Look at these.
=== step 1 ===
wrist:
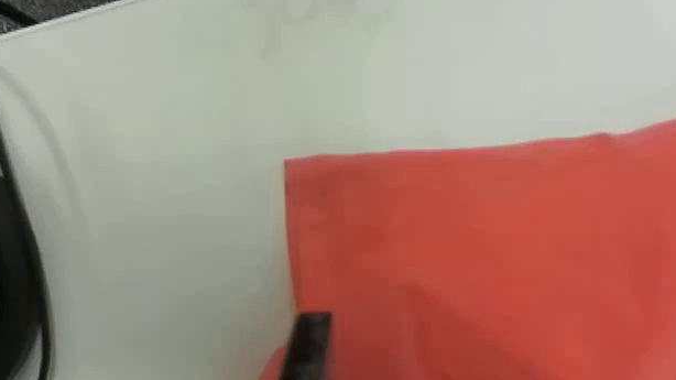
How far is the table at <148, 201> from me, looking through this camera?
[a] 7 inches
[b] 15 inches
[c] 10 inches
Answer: [b]
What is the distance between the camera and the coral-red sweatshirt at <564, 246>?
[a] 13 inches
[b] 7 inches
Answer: [a]
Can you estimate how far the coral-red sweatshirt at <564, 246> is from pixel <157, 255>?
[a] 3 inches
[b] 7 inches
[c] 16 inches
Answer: [b]
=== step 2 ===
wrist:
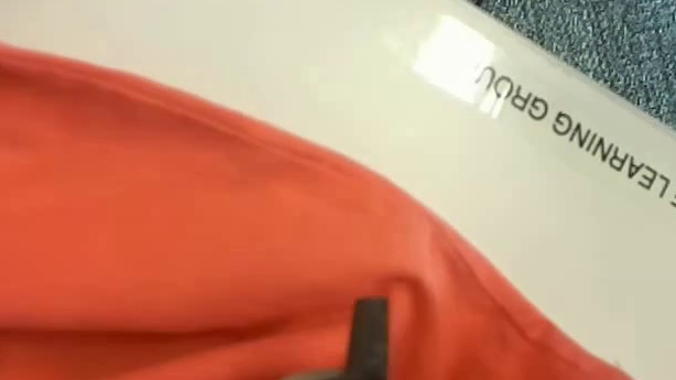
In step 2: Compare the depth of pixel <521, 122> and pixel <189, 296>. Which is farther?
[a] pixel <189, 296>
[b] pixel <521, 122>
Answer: [b]
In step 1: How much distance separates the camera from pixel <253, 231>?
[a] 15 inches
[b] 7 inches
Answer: [a]
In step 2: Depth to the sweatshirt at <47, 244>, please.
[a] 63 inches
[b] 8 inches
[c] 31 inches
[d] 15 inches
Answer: [b]
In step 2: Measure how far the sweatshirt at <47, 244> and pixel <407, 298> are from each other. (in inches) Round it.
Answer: 3 inches
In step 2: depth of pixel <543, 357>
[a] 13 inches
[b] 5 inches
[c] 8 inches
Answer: [c]
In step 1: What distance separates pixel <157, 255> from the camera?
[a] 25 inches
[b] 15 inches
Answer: [b]
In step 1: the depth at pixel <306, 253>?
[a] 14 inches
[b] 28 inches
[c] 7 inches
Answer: [a]
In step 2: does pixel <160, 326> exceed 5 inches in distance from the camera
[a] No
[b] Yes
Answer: [b]
